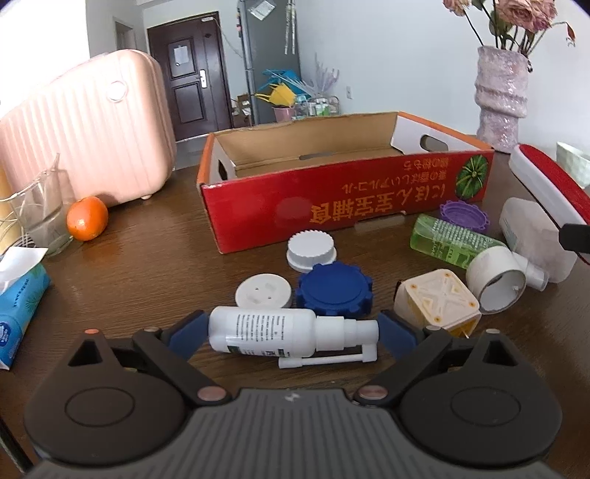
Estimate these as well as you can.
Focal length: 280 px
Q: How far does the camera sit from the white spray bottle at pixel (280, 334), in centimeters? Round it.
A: around 14 centimeters
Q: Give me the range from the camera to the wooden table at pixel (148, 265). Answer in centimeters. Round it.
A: around 25 centimeters
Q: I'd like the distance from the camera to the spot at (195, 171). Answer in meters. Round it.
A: around 0.45 meters
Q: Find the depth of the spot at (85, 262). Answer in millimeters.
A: around 261 millimeters
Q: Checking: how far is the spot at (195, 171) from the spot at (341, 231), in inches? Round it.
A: around 12 inches
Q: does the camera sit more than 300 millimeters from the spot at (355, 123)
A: yep
